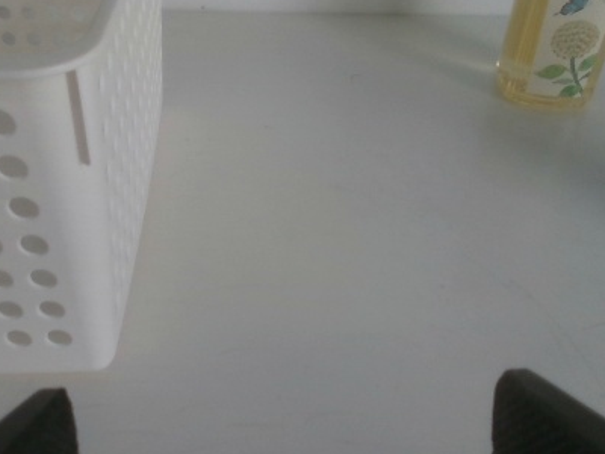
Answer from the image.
Query: so is the bottle left of the tool tip or what
Result: No.
Query: How far must you still advance to be level with the bottle? Measure in cm. Number only.
Result: 34.2
Query: How much higher or lower than the tool line is the bottle, as seen by the wrist camera? Measure in cm. Number only. Positive means down.
Result: -5.3
